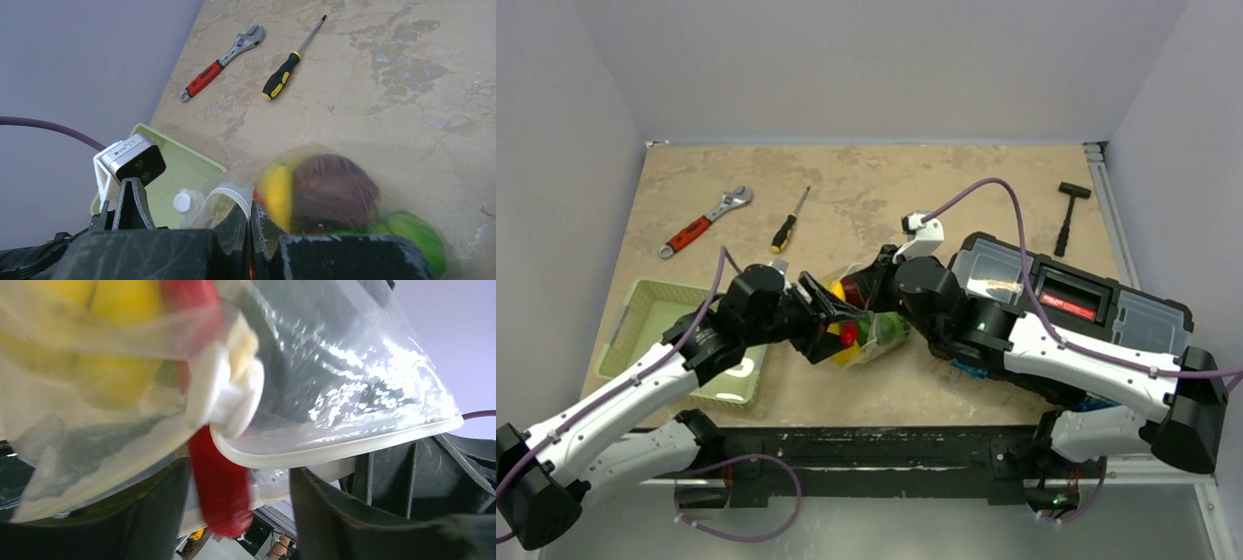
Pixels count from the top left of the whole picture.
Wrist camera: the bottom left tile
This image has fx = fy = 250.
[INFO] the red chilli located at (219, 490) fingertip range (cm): 3.0
